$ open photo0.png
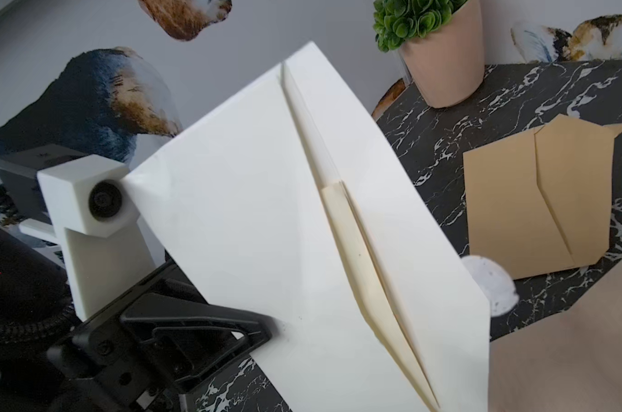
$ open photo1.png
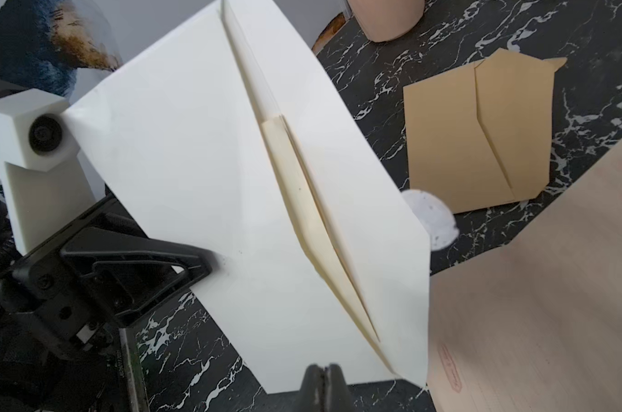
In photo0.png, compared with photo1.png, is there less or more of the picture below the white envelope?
less

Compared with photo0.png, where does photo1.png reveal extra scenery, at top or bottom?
bottom

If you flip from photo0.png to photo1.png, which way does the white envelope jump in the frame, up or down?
up

